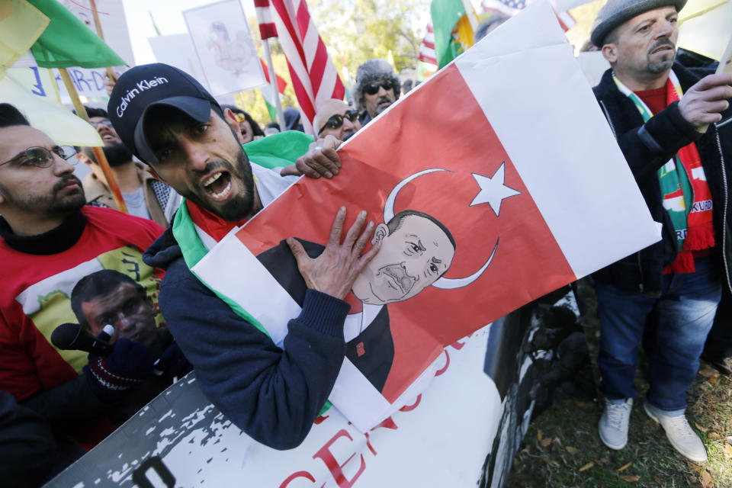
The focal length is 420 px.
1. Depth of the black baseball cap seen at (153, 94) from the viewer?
Depth: 784 millimetres.
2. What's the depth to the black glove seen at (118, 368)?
It's 861 millimetres away.
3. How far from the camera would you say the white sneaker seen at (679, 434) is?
Roughly 1254 millimetres from the viewpoint.
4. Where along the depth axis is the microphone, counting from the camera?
That's 792 millimetres.
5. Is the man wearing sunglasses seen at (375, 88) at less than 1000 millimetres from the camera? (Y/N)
N
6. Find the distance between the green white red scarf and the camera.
1037 millimetres, roughly.
